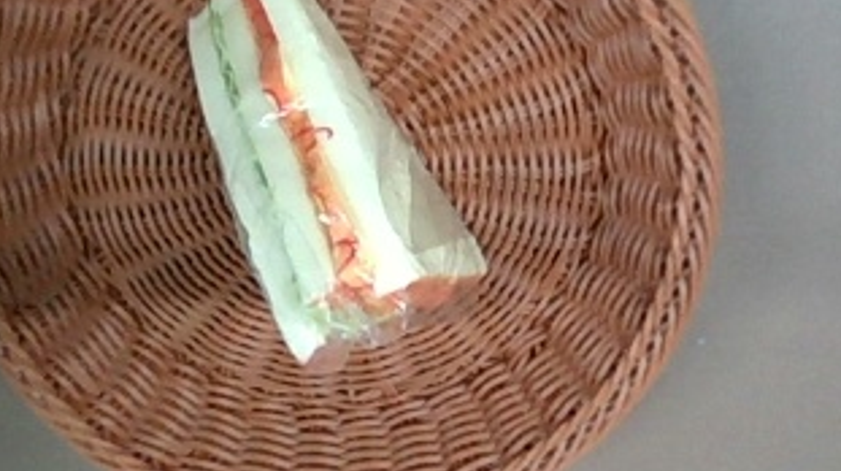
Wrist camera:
grip width for the white-bread wedge sandwich: 5.8 cm
deeper of the basket and the white-bread wedge sandwich: the basket
